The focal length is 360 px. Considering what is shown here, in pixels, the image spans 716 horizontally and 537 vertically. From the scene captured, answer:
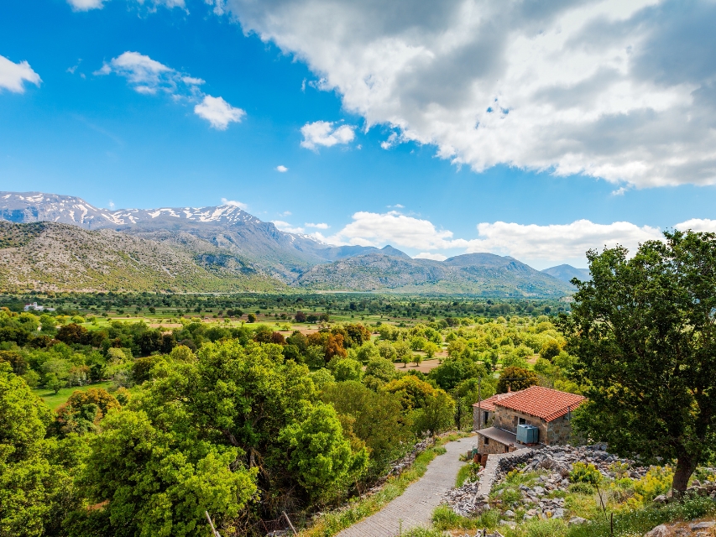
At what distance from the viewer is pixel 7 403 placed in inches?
773

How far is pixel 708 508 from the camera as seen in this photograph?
32.6 ft

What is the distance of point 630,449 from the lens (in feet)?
41.0

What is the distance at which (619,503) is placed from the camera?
14734mm

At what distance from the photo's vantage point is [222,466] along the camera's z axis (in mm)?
15475

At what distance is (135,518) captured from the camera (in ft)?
49.8

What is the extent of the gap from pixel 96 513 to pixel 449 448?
28307mm

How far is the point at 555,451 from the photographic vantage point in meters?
23.1

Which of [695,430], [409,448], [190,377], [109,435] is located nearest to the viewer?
[695,430]

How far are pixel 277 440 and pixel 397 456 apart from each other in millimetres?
15086

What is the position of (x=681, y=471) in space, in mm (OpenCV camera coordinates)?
(11173, 7039, 12488)

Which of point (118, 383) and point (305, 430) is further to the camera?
point (118, 383)

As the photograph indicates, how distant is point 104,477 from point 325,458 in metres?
10.0

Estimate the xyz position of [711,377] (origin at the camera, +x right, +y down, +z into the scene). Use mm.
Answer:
(11118, 3445, 11385)

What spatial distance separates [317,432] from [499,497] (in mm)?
9383

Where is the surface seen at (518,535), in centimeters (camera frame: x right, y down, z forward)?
(540, 904, 1208)

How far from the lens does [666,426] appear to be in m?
12.4

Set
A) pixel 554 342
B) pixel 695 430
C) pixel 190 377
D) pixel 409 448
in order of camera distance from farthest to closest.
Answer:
pixel 554 342
pixel 409 448
pixel 190 377
pixel 695 430

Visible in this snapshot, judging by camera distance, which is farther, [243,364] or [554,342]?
[554,342]

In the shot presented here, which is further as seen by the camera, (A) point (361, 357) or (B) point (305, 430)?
(A) point (361, 357)

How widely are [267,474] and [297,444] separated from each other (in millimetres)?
2572

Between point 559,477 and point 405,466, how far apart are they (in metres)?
14.7

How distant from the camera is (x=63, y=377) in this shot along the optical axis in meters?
59.9
